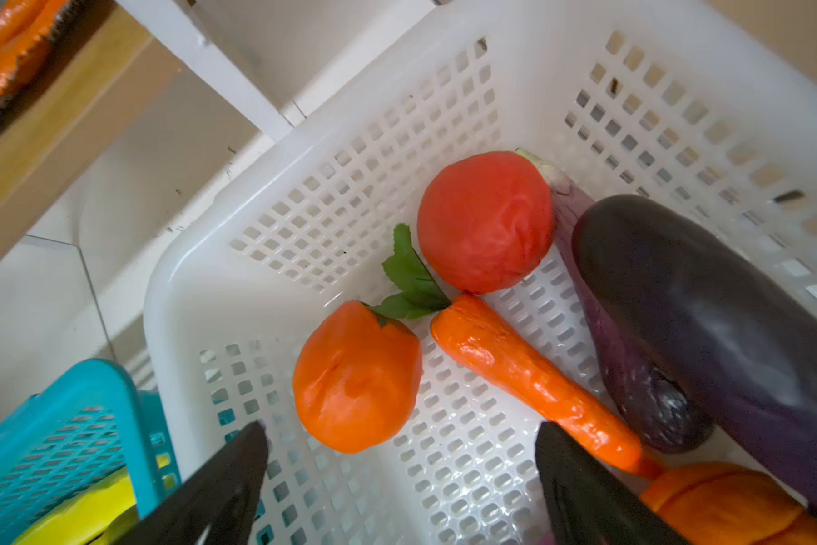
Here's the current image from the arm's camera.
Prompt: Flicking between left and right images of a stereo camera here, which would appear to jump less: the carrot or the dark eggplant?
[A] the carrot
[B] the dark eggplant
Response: A

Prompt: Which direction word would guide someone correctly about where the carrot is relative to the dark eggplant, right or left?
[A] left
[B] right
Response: A

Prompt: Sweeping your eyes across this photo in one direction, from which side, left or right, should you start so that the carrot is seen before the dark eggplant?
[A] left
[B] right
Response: A

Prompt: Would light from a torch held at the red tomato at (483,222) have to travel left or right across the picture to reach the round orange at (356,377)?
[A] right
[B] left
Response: B

